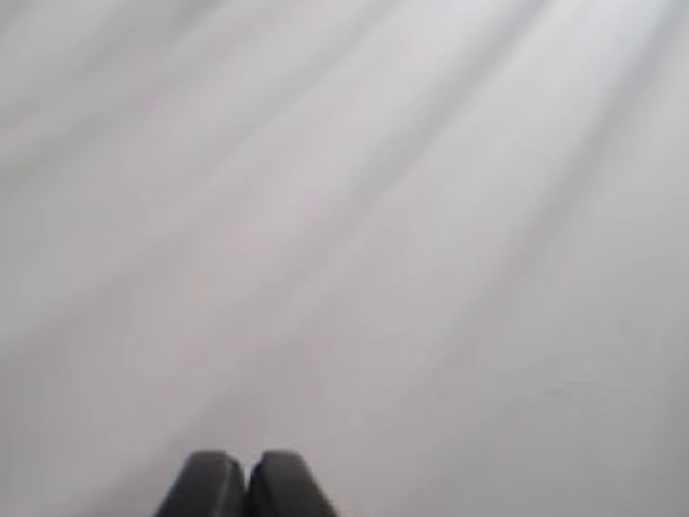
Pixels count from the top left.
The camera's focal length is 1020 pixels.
range offset the surface at 313,29 behind the surface at 189,505: 81.4 cm
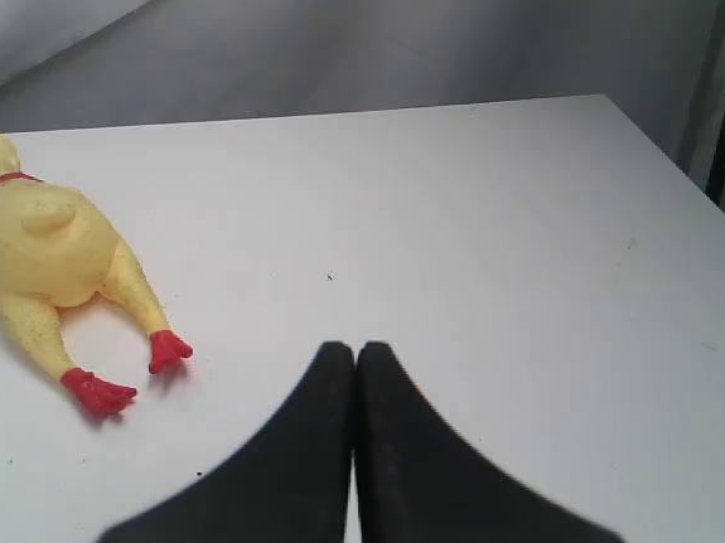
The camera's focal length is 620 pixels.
range offset the surface at 101,69 behind the surface at 150,471: 52.4 cm
